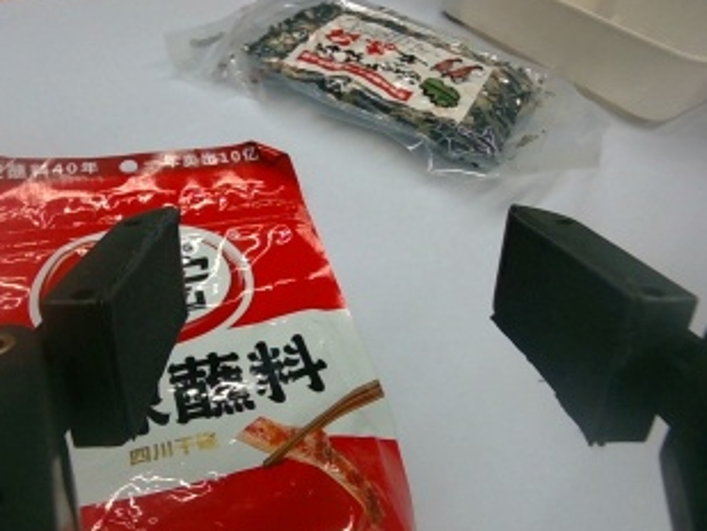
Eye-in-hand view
**Find the difference in distance from the camera, point (1, 138) versus point (422, 374). No need to be exact.**
39 millimetres

**Camera distance of point (550, 362)? No need to be exact.**
96 millimetres

**Is point (573, 472) more distant from the camera than 74 millimetres? (Y/N)**
Y

**Camera-wise, point (415, 275) or point (378, 397), which is closer?**
point (378, 397)

**Please tell me the depth of point (371, 426) as seen from the camera. No need to be exact.**
171 millimetres

